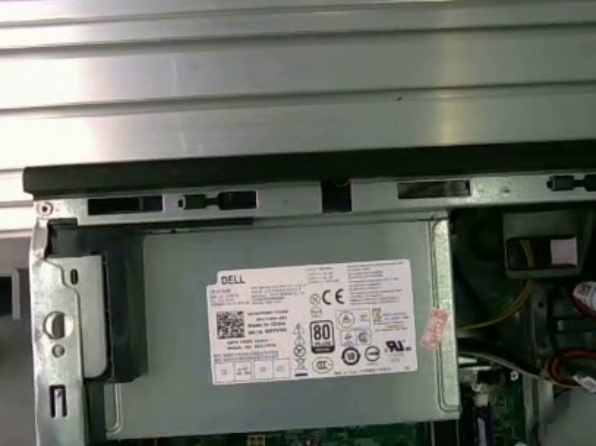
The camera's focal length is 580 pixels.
[request] What is the distance between the spot at x=557, y=110 and the spot at x=98, y=50, measured point to point, in mm? No need to be exact. Leave out the unit.
[reply] 305
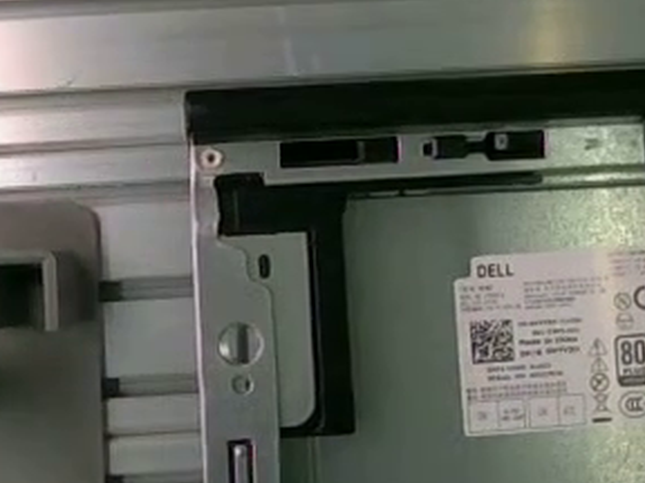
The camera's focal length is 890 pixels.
[request] What is the distance between the spot at x=410, y=392 and the spot at x=460, y=379, measured point to point, in mm? No need to be exact. Leave out the unit.
[reply] 12
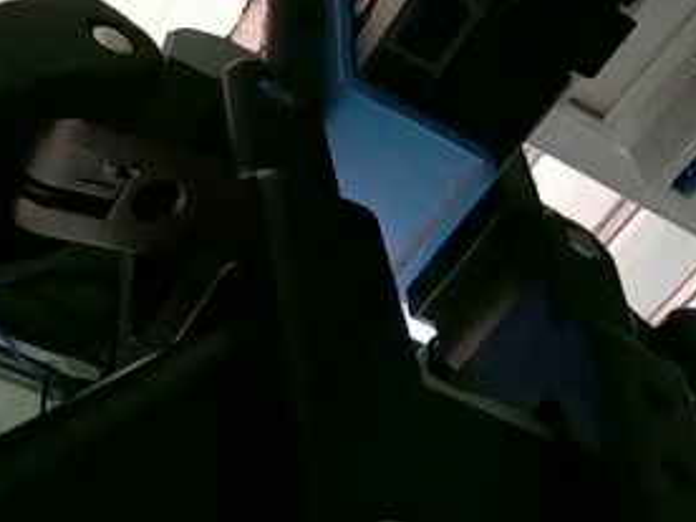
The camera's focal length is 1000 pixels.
[request] What is the distance between the spot at x=371, y=157 and the spot at x=505, y=336, measured point to point, in mm? No need to be exact. Leave out the unit.
[reply] 28
